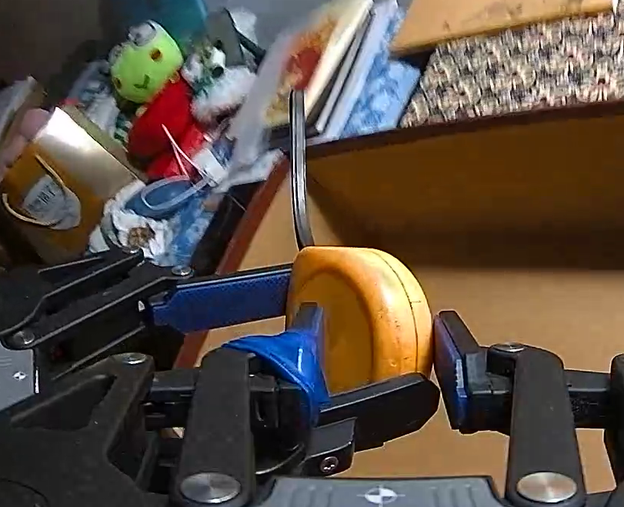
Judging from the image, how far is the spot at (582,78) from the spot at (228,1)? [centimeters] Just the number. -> 61.8
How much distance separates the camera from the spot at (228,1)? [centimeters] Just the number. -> 83.3
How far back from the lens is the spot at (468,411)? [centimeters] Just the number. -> 9.6
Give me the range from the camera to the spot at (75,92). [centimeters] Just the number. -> 88.8
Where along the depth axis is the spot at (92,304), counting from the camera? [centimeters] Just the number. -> 17.1
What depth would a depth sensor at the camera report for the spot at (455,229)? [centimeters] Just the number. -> 37.0
